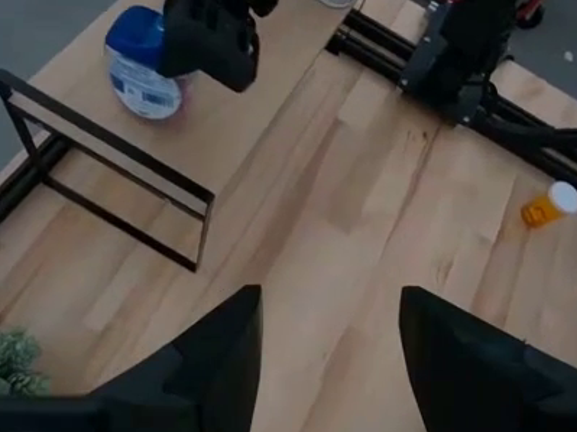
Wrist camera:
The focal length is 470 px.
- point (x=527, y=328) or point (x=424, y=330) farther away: point (x=527, y=328)
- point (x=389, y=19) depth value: 30.4 inches
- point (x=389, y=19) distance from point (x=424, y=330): 30.6 inches
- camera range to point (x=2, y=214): 19.5 inches
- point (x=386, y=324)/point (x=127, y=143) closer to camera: point (x=127, y=143)
